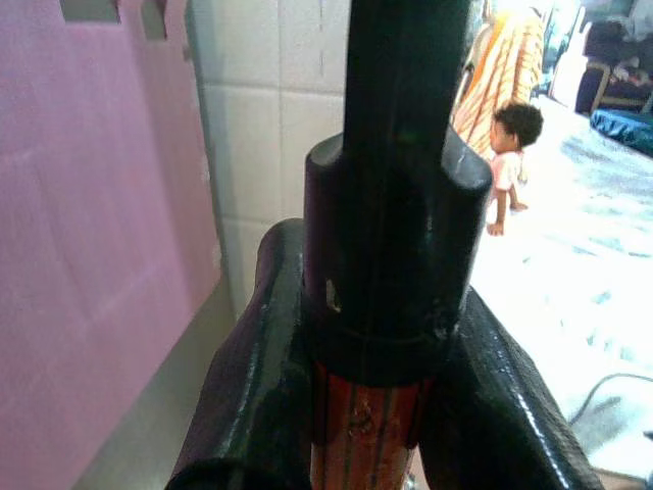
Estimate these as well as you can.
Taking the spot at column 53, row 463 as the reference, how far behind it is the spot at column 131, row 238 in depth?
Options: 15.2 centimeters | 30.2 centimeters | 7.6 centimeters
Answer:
7.6 centimeters
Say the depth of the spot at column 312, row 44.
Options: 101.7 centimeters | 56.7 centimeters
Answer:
56.7 centimeters
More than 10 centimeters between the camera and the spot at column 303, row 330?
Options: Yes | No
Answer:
No
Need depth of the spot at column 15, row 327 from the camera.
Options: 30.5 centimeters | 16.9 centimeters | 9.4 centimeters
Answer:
30.5 centimeters
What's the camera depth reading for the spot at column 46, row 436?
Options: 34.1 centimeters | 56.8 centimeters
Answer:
34.1 centimeters
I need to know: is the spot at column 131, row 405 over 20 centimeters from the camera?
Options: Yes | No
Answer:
Yes
